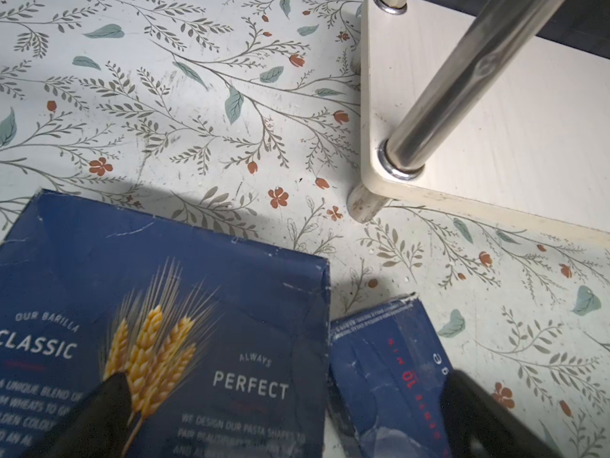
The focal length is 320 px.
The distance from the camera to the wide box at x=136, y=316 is 5 inches.
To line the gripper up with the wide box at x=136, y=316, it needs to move 2 inches left.
